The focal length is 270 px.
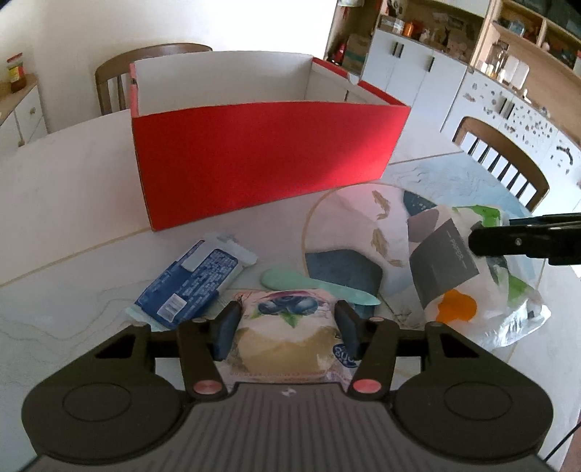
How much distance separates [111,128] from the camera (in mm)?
327

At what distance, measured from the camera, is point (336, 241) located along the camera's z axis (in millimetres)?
250

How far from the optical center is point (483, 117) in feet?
4.83

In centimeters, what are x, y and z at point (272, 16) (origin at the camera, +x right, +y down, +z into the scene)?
(-6.3, -96.3, 86.4)

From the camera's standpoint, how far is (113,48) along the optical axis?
638mm

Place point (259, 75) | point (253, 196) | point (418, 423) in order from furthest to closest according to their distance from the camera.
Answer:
point (259, 75), point (253, 196), point (418, 423)

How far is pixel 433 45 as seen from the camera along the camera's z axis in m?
1.68

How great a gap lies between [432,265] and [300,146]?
0.15 metres

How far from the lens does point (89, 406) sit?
1.66 inches

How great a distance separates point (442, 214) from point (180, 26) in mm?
1094

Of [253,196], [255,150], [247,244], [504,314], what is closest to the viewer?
[504,314]

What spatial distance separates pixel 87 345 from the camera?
0.468 feet

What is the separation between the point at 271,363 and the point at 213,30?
45.69 inches

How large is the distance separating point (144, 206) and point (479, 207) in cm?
28.9

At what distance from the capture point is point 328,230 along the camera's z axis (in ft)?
0.84

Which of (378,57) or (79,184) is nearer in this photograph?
(79,184)

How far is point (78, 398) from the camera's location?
43 mm

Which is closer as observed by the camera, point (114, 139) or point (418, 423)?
point (418, 423)

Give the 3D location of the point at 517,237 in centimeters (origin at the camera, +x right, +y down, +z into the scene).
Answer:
(13.5, -0.3, 11.7)

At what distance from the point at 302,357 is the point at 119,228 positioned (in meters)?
0.20

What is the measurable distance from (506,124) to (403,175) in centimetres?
186.1

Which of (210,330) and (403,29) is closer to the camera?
(210,330)

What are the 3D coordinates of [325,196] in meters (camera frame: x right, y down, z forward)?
(0.041, -0.050, 0.292)
